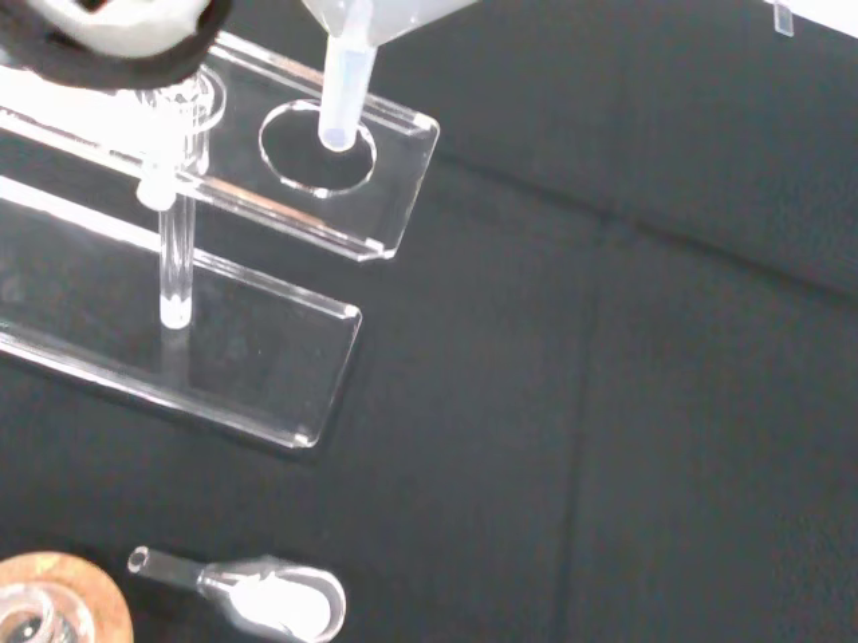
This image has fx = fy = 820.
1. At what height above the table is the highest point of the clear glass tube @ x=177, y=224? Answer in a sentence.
Its top is 10.2 cm up.
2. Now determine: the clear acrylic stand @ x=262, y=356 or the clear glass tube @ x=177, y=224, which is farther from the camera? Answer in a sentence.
I'd go with the clear acrylic stand.
